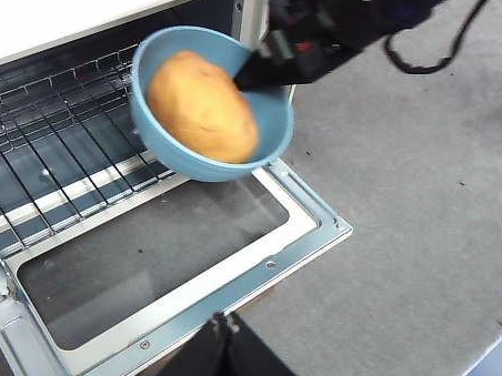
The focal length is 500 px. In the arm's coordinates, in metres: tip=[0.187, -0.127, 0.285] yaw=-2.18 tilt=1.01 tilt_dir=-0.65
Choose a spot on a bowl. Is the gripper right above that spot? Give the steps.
Bowl: at (267, 143)
Spot straight below the gripper: below the image
Gap right in the image ≈ 0.046 m
Gap up in the image ≈ 0.257 m
Image right, in the arm's axes = (cos(yaw), sin(yaw)) = (cos(-2.18), sin(-2.18)) = (-0.572, -0.820)
Image up, in the arm's axes = (-sin(yaw), cos(yaw)) = (0.820, -0.572)
Move = gap right × image right + gap up × image up = 0.046 × (-0.572, -0.820) + 0.257 × (0.820, -0.572) = (0.184, -0.185) m
Goal = tip + move = (0.187, -0.127) + (0.184, -0.185) = (0.371, -0.312) m
Length of the move = √(0.184² + (-0.185)²) = 0.261 m
Lined up (within 0.02 m)? 0.261 ≥ 0.02, so no
